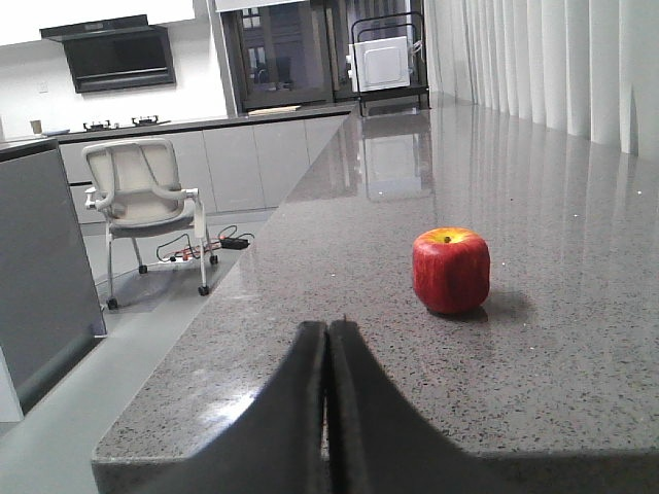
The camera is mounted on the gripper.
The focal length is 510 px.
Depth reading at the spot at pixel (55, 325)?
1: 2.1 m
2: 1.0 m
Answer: 1
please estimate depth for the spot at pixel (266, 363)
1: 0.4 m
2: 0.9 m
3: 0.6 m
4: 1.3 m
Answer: 1
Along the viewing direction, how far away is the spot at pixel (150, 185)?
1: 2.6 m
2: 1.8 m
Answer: 1
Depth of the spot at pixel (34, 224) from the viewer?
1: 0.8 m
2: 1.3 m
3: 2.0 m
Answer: 3
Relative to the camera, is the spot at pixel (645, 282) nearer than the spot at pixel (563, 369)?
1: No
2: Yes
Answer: 1
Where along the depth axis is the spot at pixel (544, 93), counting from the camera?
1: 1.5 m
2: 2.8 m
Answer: 1
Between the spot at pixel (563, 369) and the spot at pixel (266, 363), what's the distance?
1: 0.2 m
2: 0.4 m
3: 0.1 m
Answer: 1
